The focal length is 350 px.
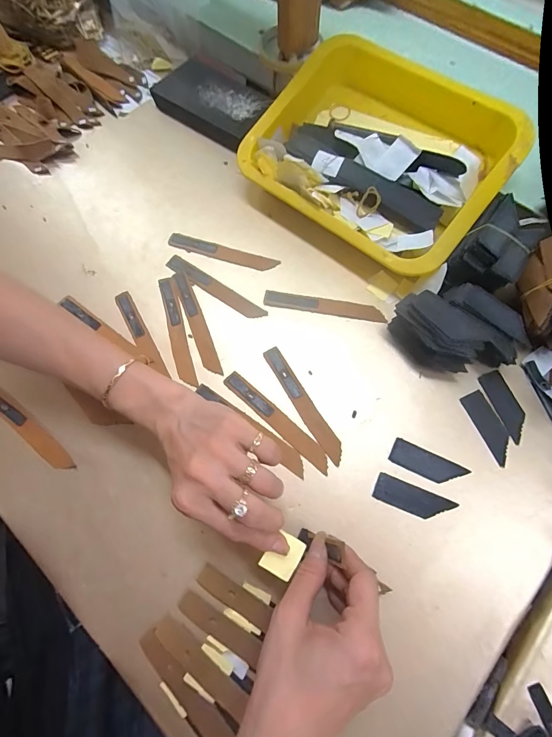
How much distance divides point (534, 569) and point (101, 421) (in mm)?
391

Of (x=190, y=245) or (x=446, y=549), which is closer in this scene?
(x=446, y=549)

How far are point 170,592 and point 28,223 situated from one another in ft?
1.408

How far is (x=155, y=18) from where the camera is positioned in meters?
0.460

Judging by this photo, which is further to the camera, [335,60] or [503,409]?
[335,60]

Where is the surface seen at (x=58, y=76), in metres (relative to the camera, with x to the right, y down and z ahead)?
(-0.289, -0.389, 0.465)

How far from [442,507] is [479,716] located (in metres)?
0.139

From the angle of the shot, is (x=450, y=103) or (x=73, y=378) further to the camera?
(x=450, y=103)

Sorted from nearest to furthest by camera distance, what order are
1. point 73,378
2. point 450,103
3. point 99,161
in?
1. point 73,378
2. point 450,103
3. point 99,161

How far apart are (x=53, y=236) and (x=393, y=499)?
0.461 m

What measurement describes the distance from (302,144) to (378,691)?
467mm

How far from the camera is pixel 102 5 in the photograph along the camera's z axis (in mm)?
496

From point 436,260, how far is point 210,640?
1.242 feet

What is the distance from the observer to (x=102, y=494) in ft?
1.015

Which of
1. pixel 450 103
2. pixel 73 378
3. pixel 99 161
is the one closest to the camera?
pixel 73 378

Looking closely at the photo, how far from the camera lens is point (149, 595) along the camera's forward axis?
11.08 inches

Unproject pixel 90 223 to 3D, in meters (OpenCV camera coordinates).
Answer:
(-0.218, -0.170, 0.410)

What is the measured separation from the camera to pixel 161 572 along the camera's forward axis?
287mm

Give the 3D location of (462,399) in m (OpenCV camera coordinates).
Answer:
(0.175, 0.029, 0.327)

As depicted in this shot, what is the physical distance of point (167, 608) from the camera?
0.277 meters

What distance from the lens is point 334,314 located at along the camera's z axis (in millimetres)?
360

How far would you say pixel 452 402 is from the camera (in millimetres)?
327

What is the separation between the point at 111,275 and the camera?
0.386m
